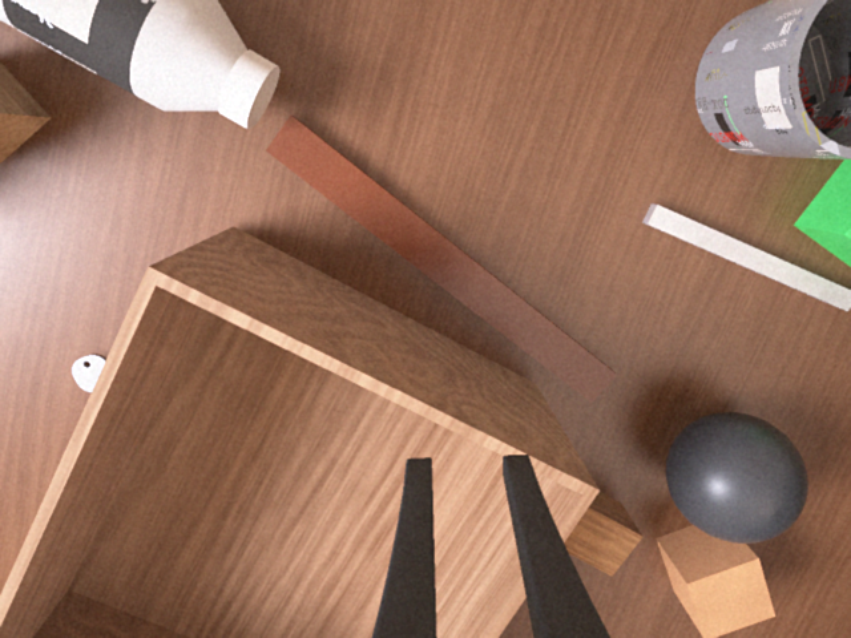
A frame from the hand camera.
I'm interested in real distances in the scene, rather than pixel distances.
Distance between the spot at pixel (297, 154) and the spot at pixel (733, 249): 225 millimetres
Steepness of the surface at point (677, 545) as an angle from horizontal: 90 deg
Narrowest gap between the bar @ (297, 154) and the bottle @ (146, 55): 11 millimetres
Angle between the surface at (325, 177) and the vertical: 90 deg
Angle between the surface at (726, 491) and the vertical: 53 deg
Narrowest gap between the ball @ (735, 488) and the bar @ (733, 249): 71 millimetres
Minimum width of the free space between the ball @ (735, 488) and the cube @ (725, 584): 15 millimetres
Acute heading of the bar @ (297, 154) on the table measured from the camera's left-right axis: 39 deg
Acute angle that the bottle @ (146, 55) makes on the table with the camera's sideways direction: 30 deg
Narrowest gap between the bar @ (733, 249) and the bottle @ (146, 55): 192 millimetres
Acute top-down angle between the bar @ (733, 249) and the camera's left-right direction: 23 deg
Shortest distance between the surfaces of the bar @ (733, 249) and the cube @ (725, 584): 137 millimetres
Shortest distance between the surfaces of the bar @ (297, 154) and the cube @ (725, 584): 104 millimetres
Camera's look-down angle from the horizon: 74 deg
